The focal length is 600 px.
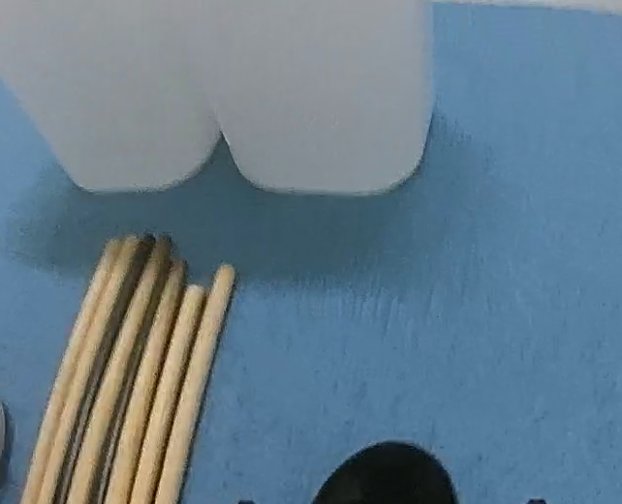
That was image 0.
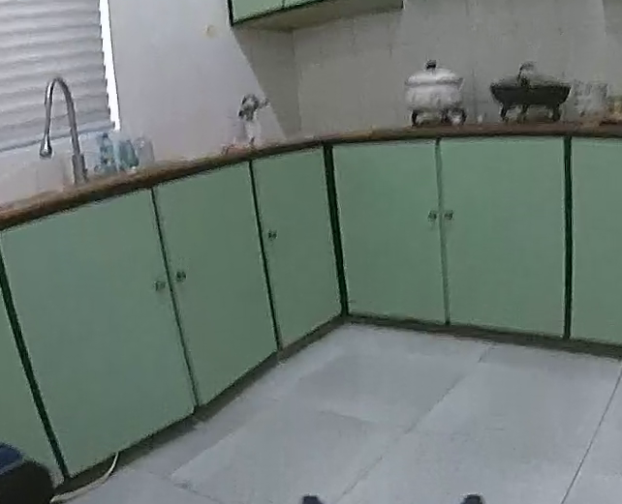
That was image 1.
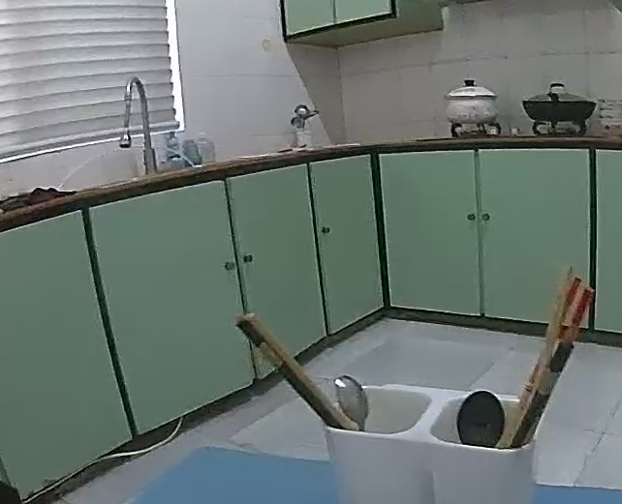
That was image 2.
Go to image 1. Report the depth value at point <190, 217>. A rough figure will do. 175 centimeters
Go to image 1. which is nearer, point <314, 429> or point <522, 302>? point <314, 429>
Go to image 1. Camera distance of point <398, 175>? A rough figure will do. 214 centimeters
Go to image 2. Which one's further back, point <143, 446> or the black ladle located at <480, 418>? point <143, 446>
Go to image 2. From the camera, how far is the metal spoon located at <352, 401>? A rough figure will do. 43 centimeters
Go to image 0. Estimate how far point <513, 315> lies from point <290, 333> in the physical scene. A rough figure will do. 6 centimeters
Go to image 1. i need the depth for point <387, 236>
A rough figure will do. 223 centimeters
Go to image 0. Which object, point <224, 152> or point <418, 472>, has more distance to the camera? point <224, 152>
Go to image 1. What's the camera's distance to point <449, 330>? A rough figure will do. 219 centimeters
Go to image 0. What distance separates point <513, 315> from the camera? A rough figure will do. 16 centimeters
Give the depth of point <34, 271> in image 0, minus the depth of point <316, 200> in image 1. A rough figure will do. -206 centimeters
